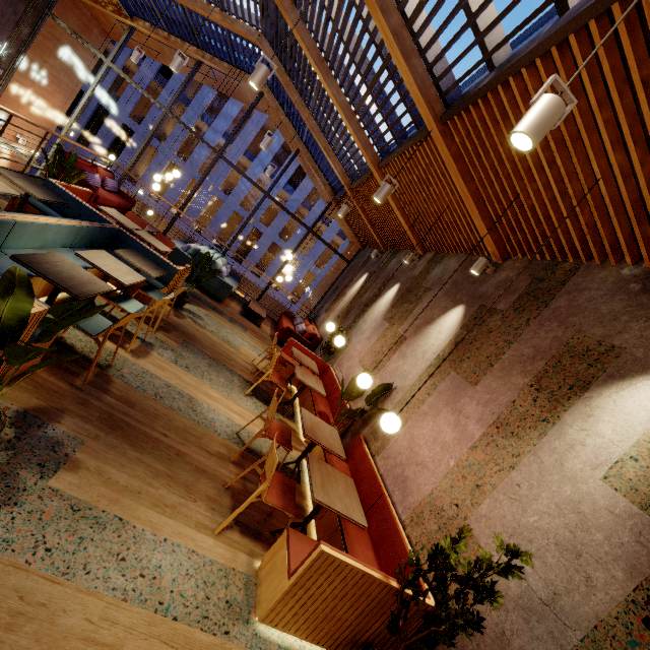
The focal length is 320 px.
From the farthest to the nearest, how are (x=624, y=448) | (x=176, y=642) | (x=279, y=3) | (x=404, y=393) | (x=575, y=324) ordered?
1. (x=279, y=3)
2. (x=404, y=393)
3. (x=575, y=324)
4. (x=624, y=448)
5. (x=176, y=642)

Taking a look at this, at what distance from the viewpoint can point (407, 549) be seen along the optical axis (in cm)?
307

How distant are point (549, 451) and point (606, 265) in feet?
6.67

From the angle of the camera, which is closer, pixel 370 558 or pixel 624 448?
pixel 624 448

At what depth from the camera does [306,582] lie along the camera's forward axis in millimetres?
2371

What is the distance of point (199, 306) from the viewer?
761 cm

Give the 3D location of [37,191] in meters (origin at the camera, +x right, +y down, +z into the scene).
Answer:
(-4.04, -1.87, 4.56)

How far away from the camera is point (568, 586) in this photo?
210 centimetres

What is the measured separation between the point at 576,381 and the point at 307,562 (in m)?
2.68

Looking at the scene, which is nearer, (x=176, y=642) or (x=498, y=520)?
(x=176, y=642)

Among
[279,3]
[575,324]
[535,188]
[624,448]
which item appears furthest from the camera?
[279,3]

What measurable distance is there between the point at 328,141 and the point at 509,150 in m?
6.35

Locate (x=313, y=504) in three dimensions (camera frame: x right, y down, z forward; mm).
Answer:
(-144, 2211, 4008)

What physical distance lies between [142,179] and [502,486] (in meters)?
30.9

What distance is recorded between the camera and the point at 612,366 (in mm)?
2682

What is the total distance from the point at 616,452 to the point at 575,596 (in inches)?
38.7

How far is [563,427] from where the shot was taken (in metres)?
2.71

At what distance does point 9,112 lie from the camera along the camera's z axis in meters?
5.98

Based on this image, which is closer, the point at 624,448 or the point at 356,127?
the point at 624,448

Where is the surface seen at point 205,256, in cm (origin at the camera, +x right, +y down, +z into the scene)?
(-233, -134, 633)

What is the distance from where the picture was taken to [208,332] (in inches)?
260

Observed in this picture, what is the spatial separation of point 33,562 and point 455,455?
3.41 meters

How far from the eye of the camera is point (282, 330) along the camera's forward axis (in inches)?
375
